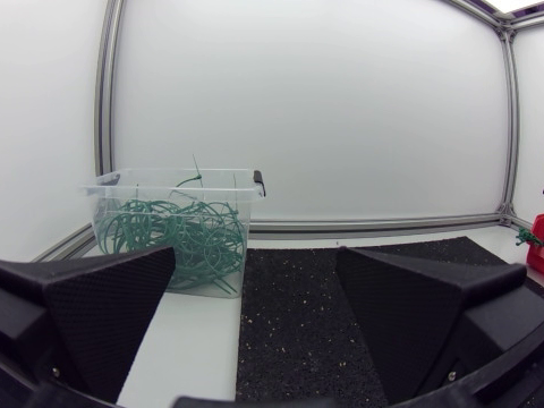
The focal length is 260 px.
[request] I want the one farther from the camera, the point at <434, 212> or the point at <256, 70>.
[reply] For the point at <434, 212> versus the point at <256, 70>, the deeper object is the point at <434, 212>.
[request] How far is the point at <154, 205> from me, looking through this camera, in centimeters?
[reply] Along the camera's viewing axis, the point at <154, 205> is 31.3 centimeters out.
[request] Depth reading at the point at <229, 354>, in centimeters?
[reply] The camera's distance to the point at <229, 354> comes out to 26.1 centimeters.
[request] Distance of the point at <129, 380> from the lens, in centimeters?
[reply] The point at <129, 380> sits 19.5 centimeters from the camera.
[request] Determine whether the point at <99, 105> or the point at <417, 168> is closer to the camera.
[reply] Measured from the camera, the closer of the point at <99, 105> and the point at <417, 168> is the point at <99, 105>.
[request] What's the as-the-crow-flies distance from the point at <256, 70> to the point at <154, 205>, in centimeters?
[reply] The Euclidean distance from the point at <256, 70> to the point at <154, 205> measures 41.3 centimeters.
